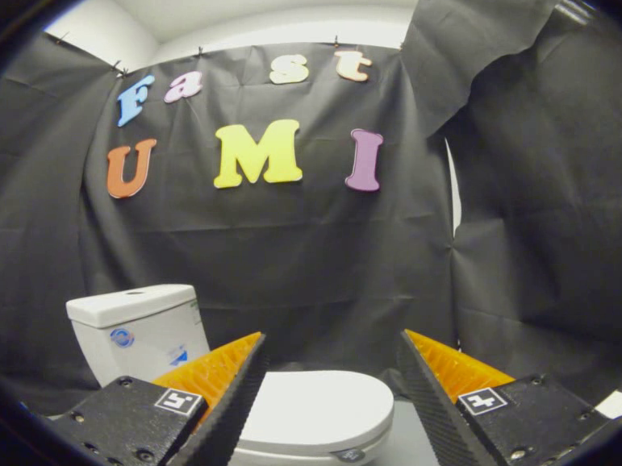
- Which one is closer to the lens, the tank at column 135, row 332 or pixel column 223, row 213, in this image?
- the tank at column 135, row 332
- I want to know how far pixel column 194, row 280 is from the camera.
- approx. 43.0 inches
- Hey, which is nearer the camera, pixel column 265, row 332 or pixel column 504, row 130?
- pixel column 504, row 130
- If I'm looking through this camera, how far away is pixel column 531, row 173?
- approx. 17.9 inches
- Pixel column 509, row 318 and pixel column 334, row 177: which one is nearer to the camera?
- pixel column 509, row 318
